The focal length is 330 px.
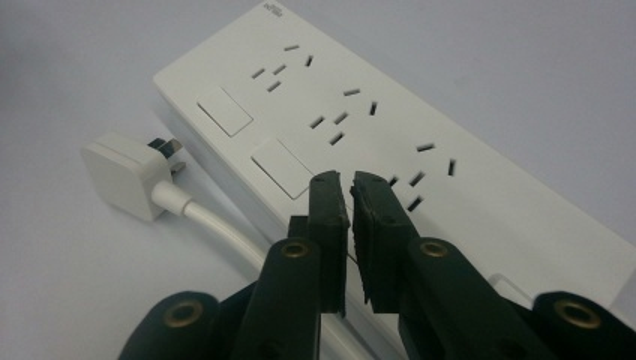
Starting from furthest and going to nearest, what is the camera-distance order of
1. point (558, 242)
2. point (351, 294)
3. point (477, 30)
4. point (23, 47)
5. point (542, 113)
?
point (23, 47) → point (477, 30) → point (542, 113) → point (558, 242) → point (351, 294)

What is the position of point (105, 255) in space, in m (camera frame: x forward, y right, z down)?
(0.158, -0.103, 0.037)

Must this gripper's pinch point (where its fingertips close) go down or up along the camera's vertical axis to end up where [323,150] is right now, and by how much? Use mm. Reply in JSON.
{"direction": "up", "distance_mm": 19}

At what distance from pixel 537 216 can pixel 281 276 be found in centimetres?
10.9

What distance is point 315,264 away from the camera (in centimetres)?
6.5

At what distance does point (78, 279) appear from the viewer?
0.154 metres

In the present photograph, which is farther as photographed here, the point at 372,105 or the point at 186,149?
the point at 186,149

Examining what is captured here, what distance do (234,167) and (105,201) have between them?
0.265ft

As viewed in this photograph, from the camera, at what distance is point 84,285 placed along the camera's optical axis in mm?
152

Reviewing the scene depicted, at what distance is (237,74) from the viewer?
170 millimetres

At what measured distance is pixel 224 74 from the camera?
0.170 m

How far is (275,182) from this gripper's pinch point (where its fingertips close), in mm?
40

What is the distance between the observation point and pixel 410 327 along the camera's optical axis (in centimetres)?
6.9

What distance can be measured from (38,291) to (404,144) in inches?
7.20

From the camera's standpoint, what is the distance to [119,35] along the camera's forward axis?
0.750ft

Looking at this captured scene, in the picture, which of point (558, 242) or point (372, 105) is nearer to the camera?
point (558, 242)

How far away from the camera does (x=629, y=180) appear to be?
15.1 cm

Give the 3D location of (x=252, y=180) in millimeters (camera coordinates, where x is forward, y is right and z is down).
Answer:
(141, -28, 1)

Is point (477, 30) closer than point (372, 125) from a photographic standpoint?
No

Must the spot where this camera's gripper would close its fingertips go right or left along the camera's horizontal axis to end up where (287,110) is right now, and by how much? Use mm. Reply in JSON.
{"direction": "left", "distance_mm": 23}

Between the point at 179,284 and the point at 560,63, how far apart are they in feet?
0.768

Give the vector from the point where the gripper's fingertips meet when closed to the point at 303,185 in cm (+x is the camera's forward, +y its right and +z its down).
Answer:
(2.4, -1.5, -0.4)

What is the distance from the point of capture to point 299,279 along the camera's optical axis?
0.061 meters

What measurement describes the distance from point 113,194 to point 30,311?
0.064 meters

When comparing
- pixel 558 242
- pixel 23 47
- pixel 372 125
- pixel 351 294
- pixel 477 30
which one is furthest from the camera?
pixel 23 47

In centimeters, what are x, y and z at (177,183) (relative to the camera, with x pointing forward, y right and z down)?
(17.2, -7.4, 0.2)

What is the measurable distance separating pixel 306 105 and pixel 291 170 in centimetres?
3.5
